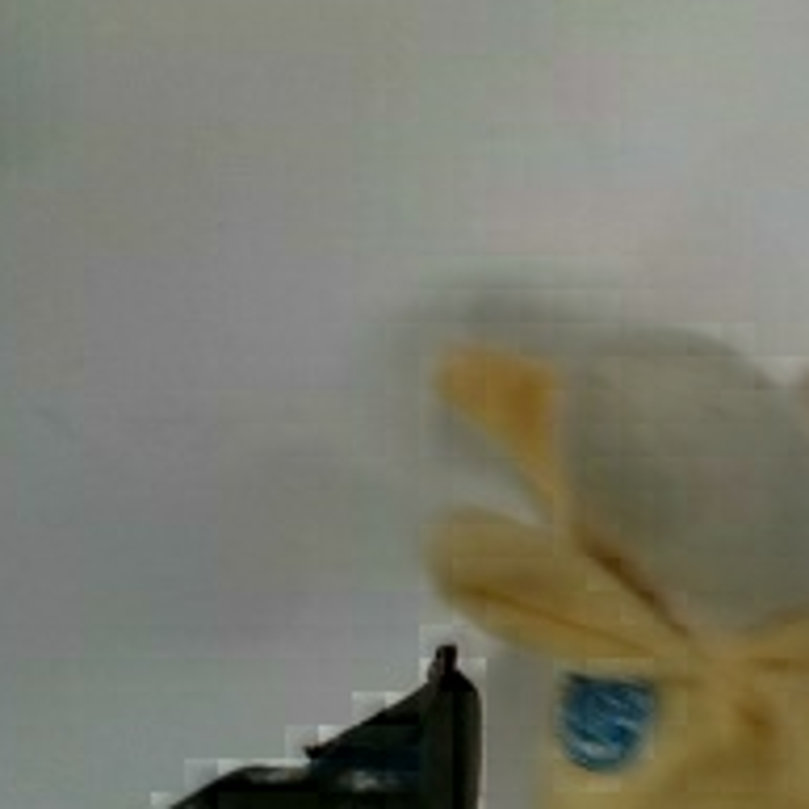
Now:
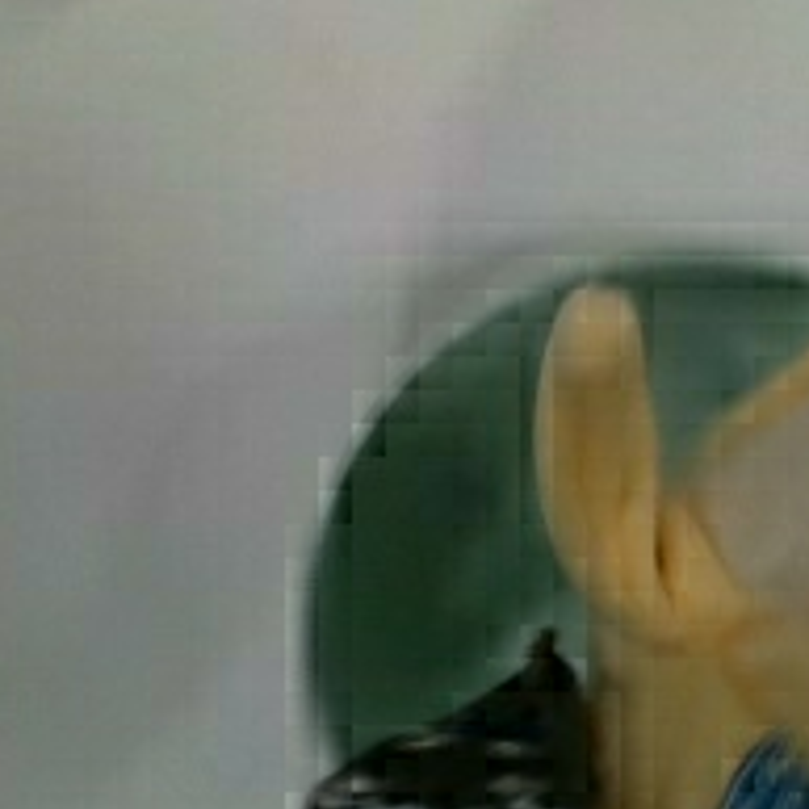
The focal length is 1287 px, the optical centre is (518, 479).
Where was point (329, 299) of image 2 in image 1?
out of view
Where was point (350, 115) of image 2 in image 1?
out of view
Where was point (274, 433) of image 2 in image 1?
out of view
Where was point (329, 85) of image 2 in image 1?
out of view
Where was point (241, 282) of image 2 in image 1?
out of view
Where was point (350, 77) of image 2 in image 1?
out of view
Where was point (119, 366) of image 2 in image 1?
out of view
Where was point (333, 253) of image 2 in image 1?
out of view
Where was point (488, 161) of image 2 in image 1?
out of view
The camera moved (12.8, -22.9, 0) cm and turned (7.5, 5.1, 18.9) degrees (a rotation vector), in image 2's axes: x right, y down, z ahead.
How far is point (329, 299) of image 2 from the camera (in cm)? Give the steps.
In image 1: out of view, so can't triangulate
Depth ~ 26.7 cm
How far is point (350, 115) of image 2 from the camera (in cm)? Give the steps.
In image 1: out of view, so can't triangulate
Depth ~ 26.6 cm
